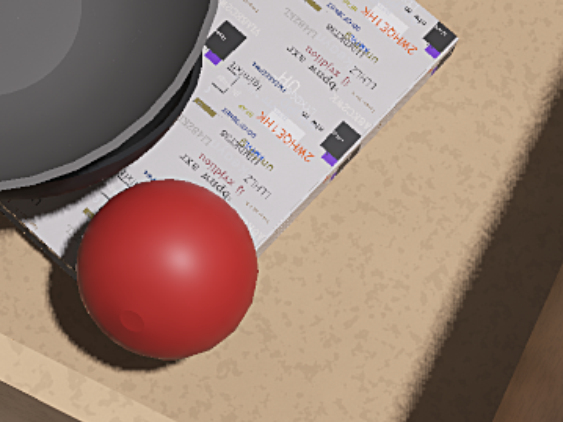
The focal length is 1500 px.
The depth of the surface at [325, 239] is 0.639 m.
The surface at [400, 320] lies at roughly 0.631 m from the camera.
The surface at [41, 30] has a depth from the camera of 0.580 m.
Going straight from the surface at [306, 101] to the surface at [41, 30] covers 0.120 m.
